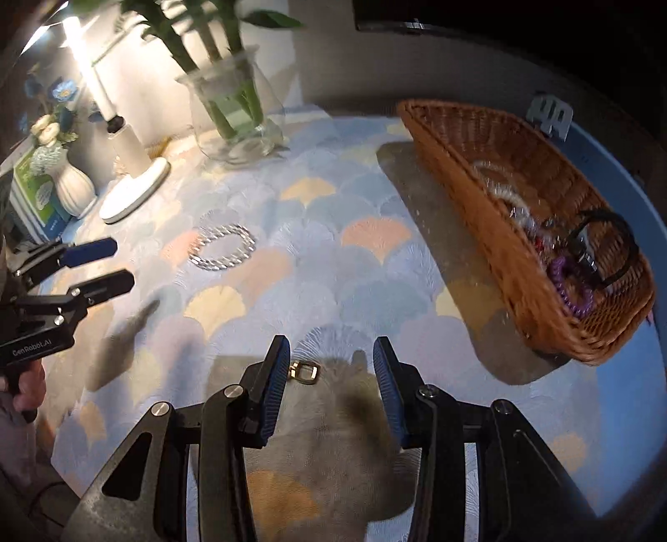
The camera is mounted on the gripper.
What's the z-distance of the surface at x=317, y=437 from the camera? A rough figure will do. 5 in
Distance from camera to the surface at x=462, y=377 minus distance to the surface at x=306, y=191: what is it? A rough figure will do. -5 in
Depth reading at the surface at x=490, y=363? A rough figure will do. 6 in
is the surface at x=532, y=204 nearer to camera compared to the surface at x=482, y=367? no
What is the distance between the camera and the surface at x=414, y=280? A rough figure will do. 7 in
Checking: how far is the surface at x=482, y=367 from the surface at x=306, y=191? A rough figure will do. 9 in
